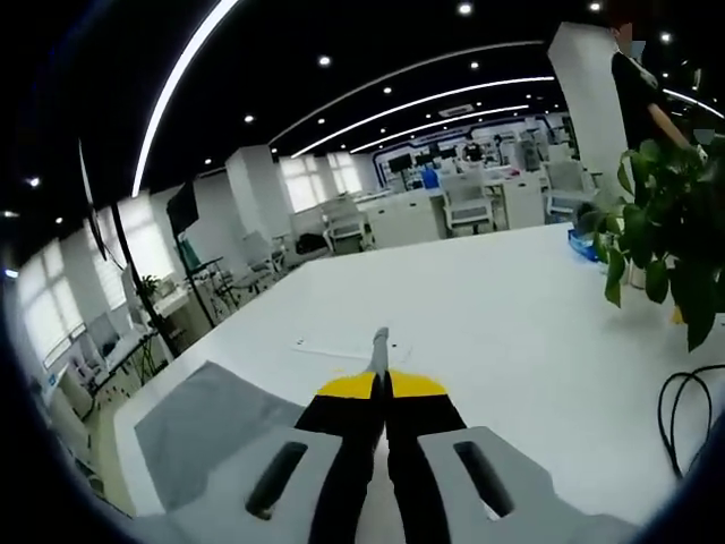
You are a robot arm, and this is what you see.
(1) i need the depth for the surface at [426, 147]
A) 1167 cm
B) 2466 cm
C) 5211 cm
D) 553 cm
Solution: D)
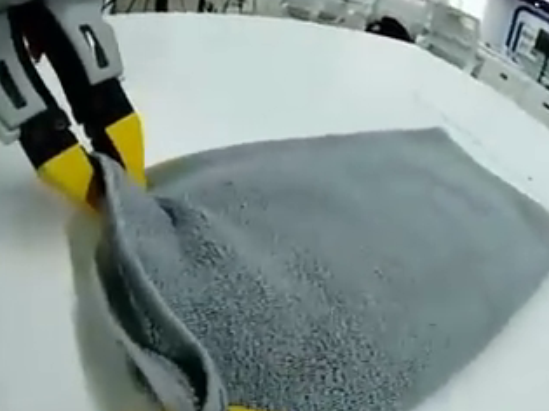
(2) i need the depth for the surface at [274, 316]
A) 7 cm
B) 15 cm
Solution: B)
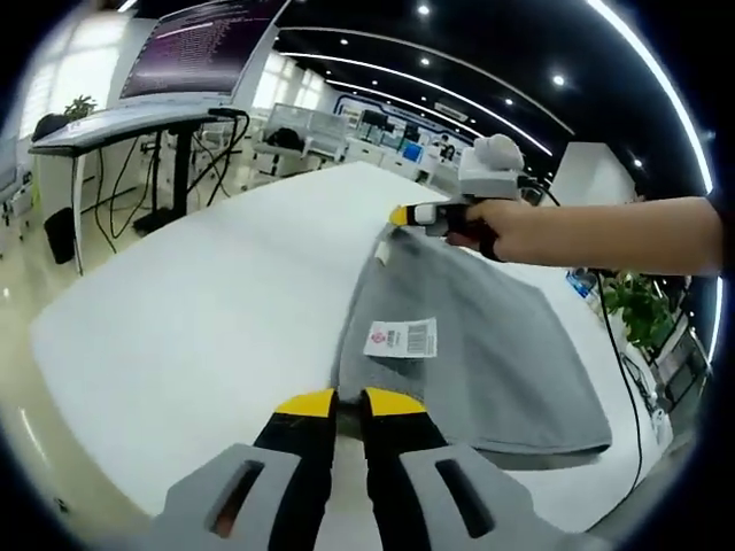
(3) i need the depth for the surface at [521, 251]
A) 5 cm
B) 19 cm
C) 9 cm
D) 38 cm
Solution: B)
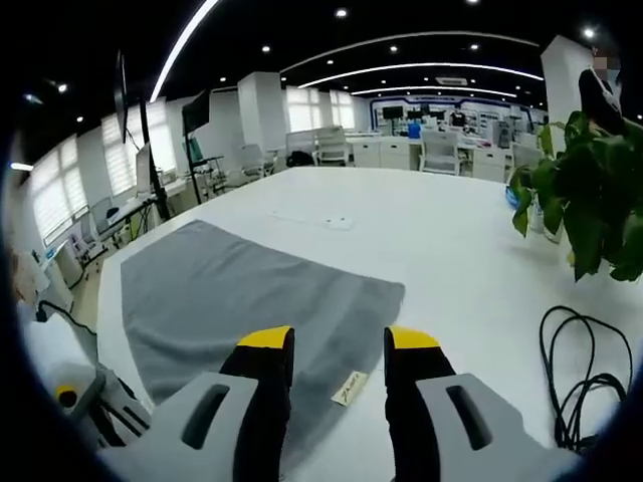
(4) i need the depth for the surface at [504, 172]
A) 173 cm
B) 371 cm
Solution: A)
